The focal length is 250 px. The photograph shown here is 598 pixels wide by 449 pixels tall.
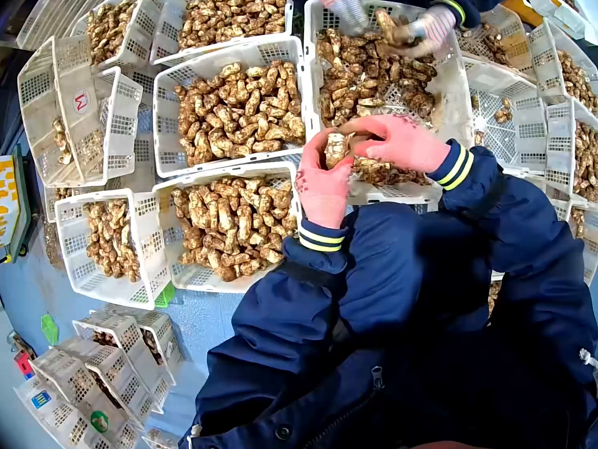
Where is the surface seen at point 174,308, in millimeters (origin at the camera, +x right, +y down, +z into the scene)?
(-536, 353, 919)

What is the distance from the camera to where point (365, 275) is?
1.223 ft

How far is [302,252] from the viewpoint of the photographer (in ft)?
1.040

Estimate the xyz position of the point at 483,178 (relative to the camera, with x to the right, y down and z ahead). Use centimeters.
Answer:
(21.3, -5.6, 22.5)

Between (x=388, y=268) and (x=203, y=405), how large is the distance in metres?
0.321

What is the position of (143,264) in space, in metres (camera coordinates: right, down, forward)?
(-0.422, 0.103, 0.569)

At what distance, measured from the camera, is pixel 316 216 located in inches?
12.86

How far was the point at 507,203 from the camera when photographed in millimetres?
213

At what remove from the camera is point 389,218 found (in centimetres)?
36.2

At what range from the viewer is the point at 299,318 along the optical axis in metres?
0.301

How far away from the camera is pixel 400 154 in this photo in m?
0.275

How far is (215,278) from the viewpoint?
75.2 cm

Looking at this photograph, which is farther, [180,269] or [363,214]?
[180,269]

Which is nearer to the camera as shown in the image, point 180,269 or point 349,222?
point 349,222

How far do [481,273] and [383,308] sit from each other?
16.9cm

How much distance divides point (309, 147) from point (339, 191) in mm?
73

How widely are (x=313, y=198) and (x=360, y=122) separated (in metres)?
0.121

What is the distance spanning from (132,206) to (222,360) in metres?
0.474

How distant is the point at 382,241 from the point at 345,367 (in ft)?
0.665

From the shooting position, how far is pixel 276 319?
297 millimetres
